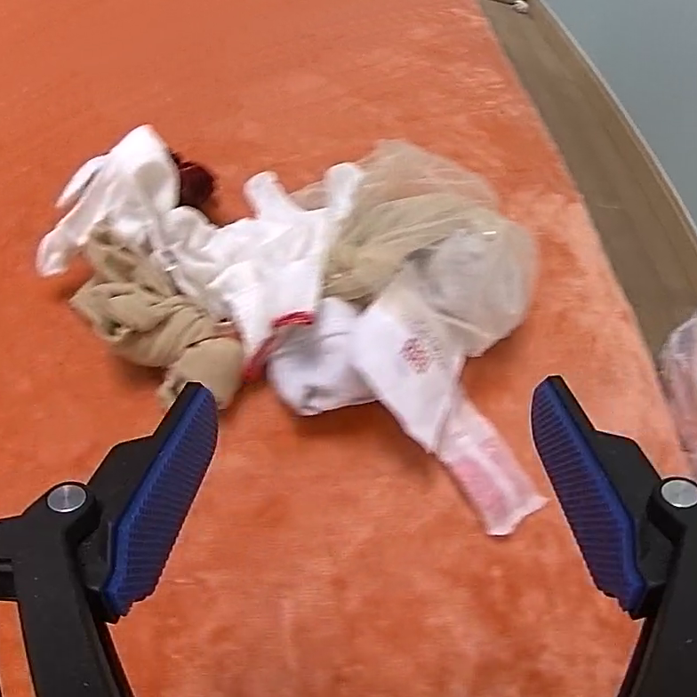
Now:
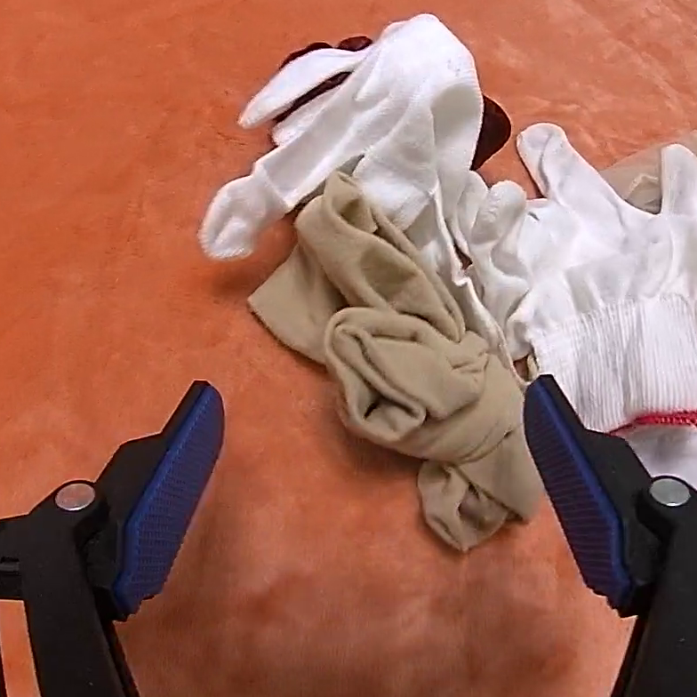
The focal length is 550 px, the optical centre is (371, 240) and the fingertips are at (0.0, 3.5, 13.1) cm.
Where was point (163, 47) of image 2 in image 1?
[24, 170]
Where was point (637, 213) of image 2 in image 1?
[304, 213]
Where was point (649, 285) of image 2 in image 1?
[292, 254]
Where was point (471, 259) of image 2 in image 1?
[173, 254]
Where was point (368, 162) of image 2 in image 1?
[116, 212]
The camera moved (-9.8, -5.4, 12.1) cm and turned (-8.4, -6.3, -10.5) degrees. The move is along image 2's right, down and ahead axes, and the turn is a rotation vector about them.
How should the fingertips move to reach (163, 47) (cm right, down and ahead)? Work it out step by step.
Match in image 1: (24, 170)
Lens distortion: too large to triangulate
Estimated depth ~ 21.3 cm
Right of the camera ~ -8.9 cm
Down from the camera ~ -8.2 cm
Offset = (right, down, depth) - fingertips = (-8.9, -8.2, 21.3) - (0.0, 3.5, 13.1) = (-8.9, -11.7, 8.2) cm
Between the fingers? no
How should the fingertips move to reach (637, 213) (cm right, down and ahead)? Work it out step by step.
Match in image 1: (304, 213)
Lens distortion: too large to triangulate
Estimated depth ~ 18.7 cm
Right of the camera ~ 9.9 cm
Down from the camera ~ -1.0 cm
Offset = (right, down, depth) - fingertips = (9.9, -1.0, 18.7) - (0.0, 3.5, 13.1) = (9.9, -4.5, 5.6) cm
Between the fingers? no
